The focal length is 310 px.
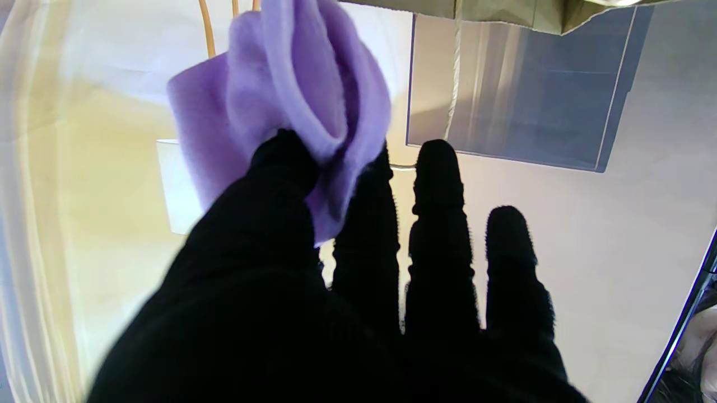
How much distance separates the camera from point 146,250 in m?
0.599

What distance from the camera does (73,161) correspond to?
547 mm

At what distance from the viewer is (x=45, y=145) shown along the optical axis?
53.3 centimetres

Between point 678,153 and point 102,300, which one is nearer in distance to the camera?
point 678,153

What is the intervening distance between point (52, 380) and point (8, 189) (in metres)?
0.396

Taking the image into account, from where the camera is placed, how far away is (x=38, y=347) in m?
0.595

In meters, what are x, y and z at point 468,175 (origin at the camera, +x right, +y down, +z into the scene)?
(0.189, -0.039, 0.540)

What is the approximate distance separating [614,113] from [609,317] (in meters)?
0.376

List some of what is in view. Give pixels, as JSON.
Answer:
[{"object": "sock", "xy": [292, 95]}]

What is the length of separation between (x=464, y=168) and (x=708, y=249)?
0.432 m

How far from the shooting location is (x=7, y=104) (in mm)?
513

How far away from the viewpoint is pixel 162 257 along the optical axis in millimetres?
605

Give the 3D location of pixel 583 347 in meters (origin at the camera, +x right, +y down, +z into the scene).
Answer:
(0.438, 0.297, 0.599)

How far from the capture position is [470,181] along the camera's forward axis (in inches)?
21.34

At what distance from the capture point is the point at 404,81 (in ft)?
1.688

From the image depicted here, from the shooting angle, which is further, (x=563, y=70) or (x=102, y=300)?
(x=102, y=300)

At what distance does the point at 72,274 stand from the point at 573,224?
0.930 meters
